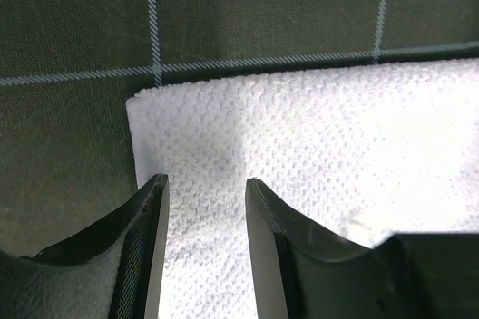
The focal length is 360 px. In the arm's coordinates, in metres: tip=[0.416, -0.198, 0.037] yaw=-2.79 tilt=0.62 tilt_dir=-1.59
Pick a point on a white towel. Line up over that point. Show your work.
White towel: pixel (380, 150)
Spot straight below the gripper: (199, 172)
Error right in the picture ~ 0.093 m
Error up in the picture ~ 0.004 m
Picture right, in the arm's axes = (cos(yaw), sin(yaw)) = (cos(-2.79), sin(-2.79)) = (-0.939, -0.344)
Picture up, in the arm's axes = (-sin(yaw), cos(yaw)) = (0.344, -0.939)
Move = error right * picture right + error up * picture up = 0.093 * (-0.939, -0.344) + 0.004 * (0.344, -0.939) = (-0.086, -0.036) m
New position = tip + move = (0.416, -0.198) + (-0.086, -0.036) = (0.330, -0.234) m
Length of the move = sqrt((-0.086)**2 + (-0.036)**2) = 0.093 m
Lined up before the move (within 0.02 m)? 0.093 >= 0.02, so no
